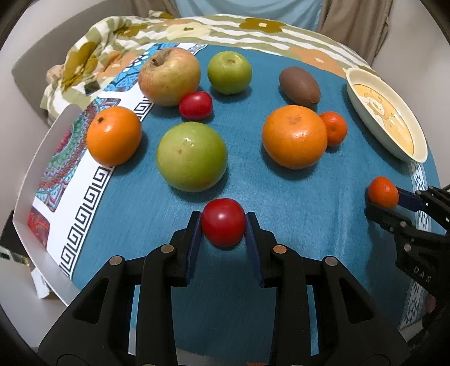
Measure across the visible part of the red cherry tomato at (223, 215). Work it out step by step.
Physical size ~ 3.3 cm
Edges: (223, 198), (223, 247)
Apparent size = 247 - 198 = 49 px
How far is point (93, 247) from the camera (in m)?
0.119
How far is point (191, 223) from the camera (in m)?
0.101
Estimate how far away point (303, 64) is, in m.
0.250
